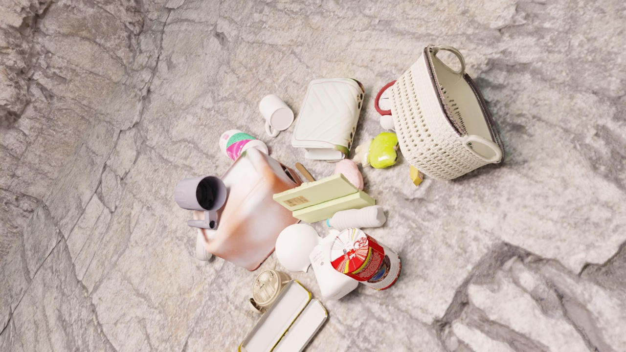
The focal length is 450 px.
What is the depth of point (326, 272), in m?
0.888
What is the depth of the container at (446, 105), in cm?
84.1
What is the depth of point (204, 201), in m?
1.021
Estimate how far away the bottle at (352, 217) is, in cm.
95.3
